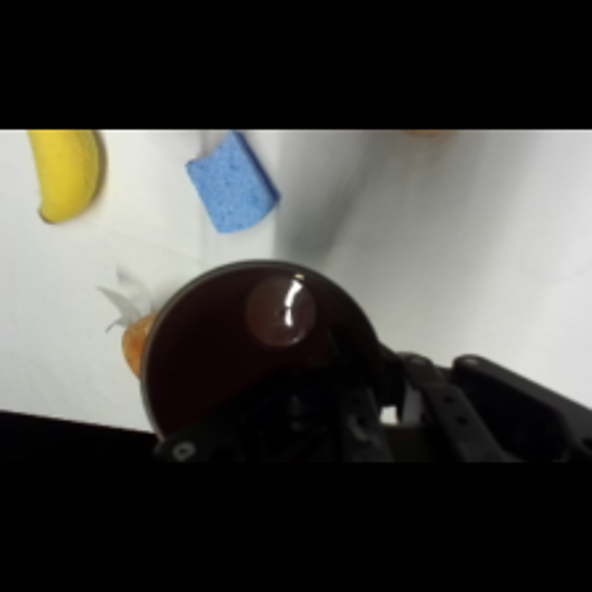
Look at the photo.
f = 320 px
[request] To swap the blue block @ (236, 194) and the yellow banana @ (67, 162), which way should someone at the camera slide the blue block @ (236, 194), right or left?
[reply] left
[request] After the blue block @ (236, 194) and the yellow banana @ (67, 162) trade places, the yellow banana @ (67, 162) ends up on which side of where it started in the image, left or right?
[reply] right
